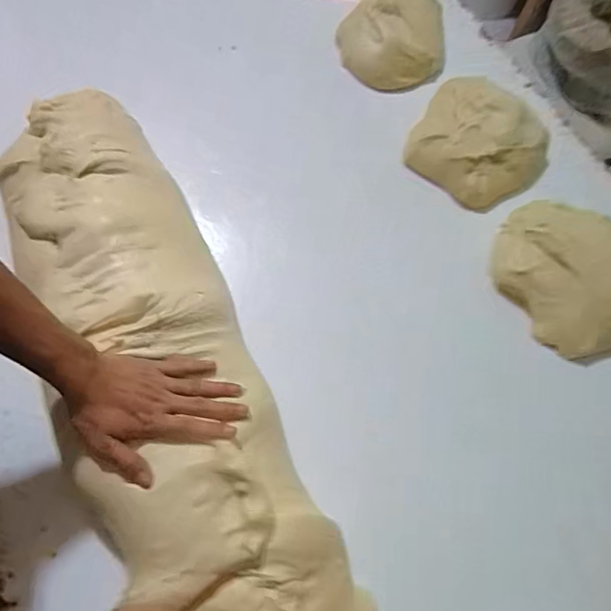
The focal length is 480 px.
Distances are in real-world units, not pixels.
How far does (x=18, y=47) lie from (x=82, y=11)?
0.299 m

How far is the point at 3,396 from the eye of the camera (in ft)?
1.920

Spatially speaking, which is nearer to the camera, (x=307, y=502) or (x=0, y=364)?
(x=307, y=502)

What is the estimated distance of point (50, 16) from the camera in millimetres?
1437

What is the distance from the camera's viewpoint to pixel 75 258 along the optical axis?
54.6 cm

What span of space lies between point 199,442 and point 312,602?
0.194 m

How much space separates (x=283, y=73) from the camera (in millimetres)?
1005

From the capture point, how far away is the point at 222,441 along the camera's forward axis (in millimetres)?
495

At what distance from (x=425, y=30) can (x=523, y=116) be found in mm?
218

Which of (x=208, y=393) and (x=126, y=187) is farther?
(x=126, y=187)

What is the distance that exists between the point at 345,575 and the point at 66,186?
1.872 ft

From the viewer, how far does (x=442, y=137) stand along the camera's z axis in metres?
0.745

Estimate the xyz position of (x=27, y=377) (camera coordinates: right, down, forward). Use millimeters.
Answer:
(-383, 98, 605)

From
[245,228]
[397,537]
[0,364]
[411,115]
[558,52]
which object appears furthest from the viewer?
[558,52]

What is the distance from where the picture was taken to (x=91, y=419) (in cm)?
45.1

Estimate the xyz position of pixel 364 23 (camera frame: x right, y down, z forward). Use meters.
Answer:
(0.088, -0.470, 0.828)

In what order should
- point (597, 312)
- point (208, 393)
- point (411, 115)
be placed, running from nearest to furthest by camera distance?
point (208, 393), point (597, 312), point (411, 115)

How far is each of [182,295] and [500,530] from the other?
1.759 feet

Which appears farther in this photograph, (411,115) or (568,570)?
(411,115)

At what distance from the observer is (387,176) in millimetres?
828

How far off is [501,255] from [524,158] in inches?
6.33

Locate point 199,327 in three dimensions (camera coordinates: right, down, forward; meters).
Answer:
(-0.128, 0.026, 0.546)

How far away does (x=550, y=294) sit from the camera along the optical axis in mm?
675
